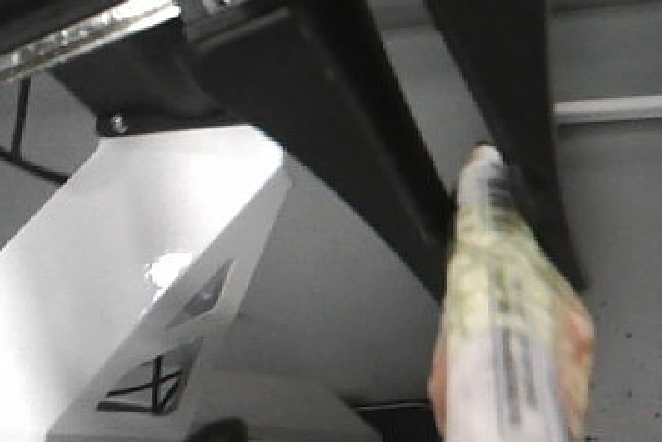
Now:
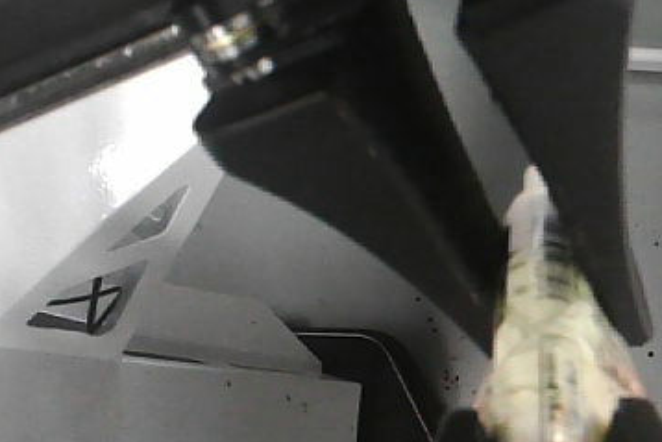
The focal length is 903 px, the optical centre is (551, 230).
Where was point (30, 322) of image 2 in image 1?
[98, 408]
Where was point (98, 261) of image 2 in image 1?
[157, 340]
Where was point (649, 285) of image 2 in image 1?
out of view
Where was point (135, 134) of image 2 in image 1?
[181, 216]
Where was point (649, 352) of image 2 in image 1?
out of view
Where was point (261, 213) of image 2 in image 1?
[308, 300]
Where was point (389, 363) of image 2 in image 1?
hidden
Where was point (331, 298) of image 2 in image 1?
[384, 375]
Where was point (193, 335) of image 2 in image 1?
[253, 416]
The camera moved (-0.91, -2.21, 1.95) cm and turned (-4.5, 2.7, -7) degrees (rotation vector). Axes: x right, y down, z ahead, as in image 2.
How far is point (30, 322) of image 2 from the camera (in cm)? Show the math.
Same point in image 1: (98, 408)
Lens distortion: small
Corrected for the turn = (98, 408) rotated by (4.5, -2.7, 7) degrees = (34, 279)
Parallax in y = 279 - 322 = -43 px
Pixels from centre = 279 - 230 = 49 px
Depth = (focal length * move down - pixels from centre * move ahead) / parallax = (903 * (-2.21) - 49 * 1.95) / (-43) = (-1995.63 - 95.55) / (-43) = -2091.18 / (-43) = 48.6 cm
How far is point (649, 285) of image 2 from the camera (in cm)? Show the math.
Same point in image 1: out of view, so can't triangulate
Estimated depth ≈ 117.4 cm
